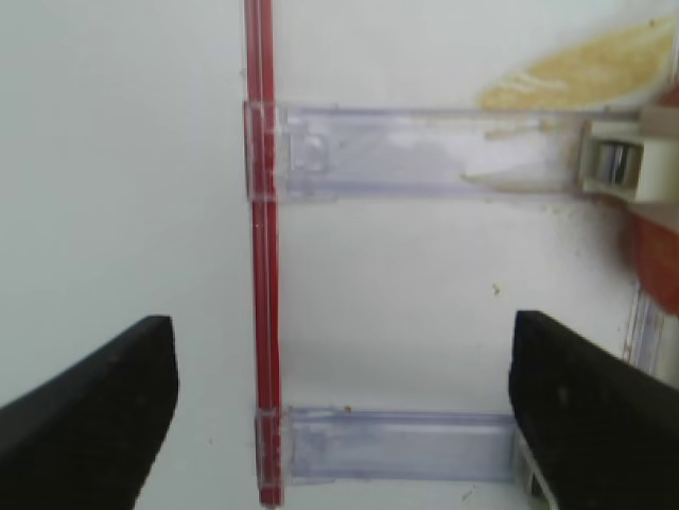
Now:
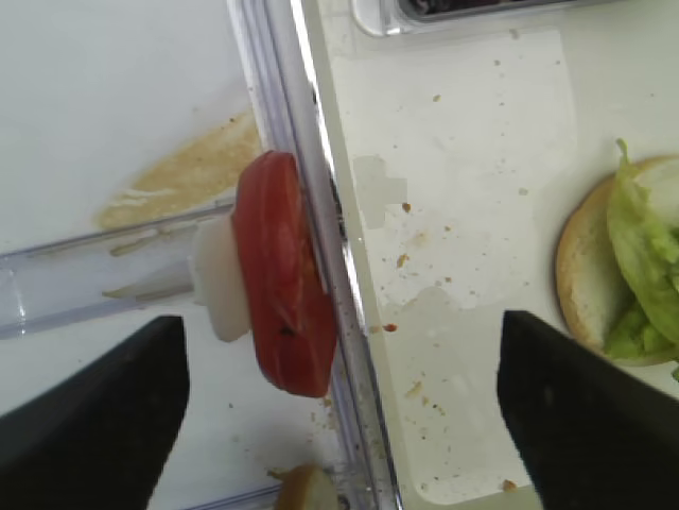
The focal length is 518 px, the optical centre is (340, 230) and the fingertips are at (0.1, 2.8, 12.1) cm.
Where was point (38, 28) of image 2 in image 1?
out of view
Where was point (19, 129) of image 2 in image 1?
out of view
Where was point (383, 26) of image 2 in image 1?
out of view
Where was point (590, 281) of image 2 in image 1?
out of view
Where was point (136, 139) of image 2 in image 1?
[551, 20]
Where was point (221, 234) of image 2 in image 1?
out of view
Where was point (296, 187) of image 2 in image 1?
out of view
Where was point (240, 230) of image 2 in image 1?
out of view
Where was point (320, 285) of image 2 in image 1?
out of view
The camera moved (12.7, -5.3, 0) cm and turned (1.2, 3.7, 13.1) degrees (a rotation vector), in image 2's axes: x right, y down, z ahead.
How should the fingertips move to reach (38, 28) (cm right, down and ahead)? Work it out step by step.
Match in image 1: out of view, so can't triangulate
Estimated depth ≈ 19.2 cm
Right of the camera = (x − centre x) × depth ÷ focal length = (38 − 340) × 19.2 ÷ 518 = -11.2 cm
Down from the camera = (y − centre y) × depth ÷ focal length = (28 − 230) × 19.2 ÷ 518 = -7.5 cm
Offset = (right, down, depth) − fingertips = (-11.2, -7.5, 19.2) − (0.1, 2.8, 12.1) = (-11.3, -10.3, 7.1) cm
Between the fingers? no
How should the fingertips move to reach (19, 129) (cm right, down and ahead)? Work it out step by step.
Match in image 1: out of view, so can't triangulate
Estimated depth ≈ 19.9 cm
Right of the camera ≈ -12.2 cm
Down from the camera ≈ -3.8 cm
Offset = (right, down, depth) − fingertips = (-12.2, -3.8, 19.9) − (0.1, 2.8, 12.1) = (-12.3, -6.6, 7.8) cm
Between the fingers? no
